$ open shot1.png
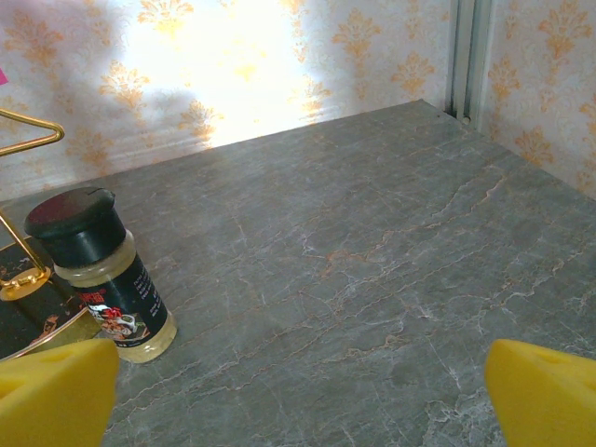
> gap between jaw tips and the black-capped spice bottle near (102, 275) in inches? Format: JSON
{"result_in": 5.4}
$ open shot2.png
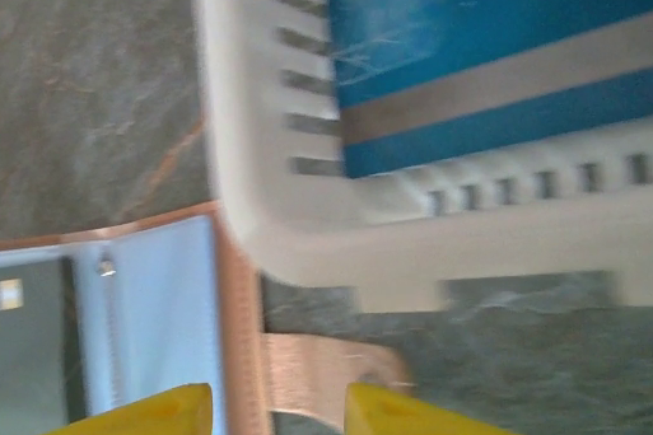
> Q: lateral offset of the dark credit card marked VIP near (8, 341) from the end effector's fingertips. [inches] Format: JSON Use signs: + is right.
{"right_in": -4.0}
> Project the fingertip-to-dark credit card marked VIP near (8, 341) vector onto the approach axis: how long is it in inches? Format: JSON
{"result_in": 3.1}
